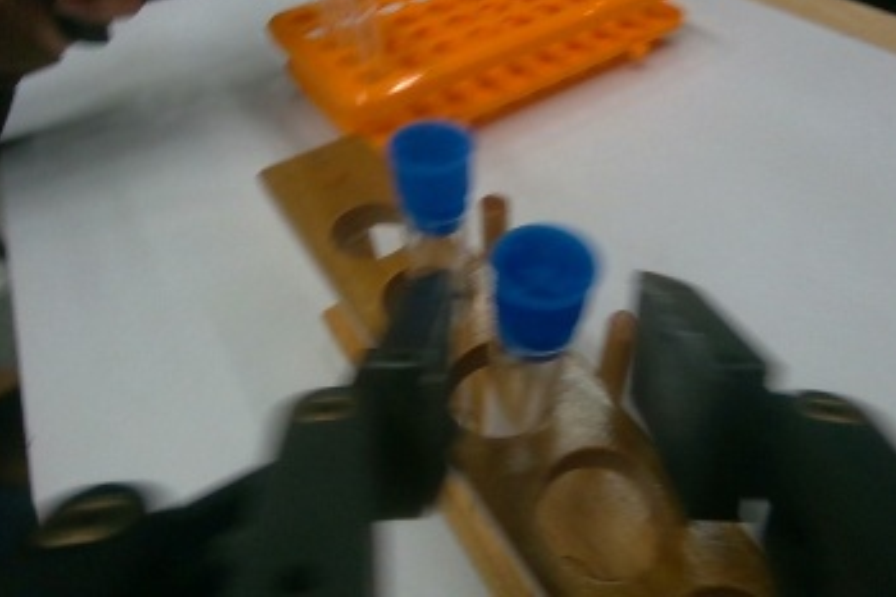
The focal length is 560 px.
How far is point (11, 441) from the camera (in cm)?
24.7
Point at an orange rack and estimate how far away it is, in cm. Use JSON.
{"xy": [482, 42], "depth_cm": 29.1}
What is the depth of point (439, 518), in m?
0.181
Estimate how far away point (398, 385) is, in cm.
7.2
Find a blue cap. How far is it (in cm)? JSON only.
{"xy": [431, 144], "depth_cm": 10.5}
